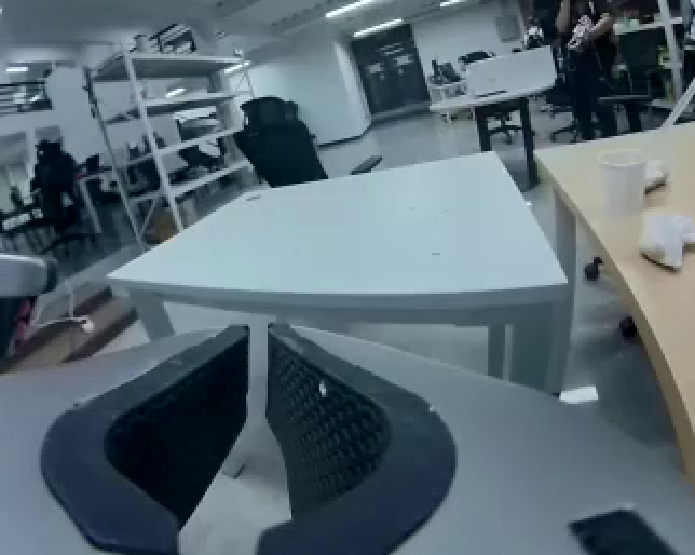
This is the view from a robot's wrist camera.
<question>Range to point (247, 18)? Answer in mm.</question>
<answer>~3901 millimetres</answer>
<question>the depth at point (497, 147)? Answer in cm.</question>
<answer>~361.9 centimetres</answer>
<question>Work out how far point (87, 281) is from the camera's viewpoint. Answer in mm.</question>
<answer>~2045 millimetres</answer>
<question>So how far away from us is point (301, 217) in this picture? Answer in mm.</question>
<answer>~694 millimetres</answer>
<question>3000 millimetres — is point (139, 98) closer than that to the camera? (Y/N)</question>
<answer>Y</answer>
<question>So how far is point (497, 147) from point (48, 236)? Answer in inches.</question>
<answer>~208.4 inches</answer>
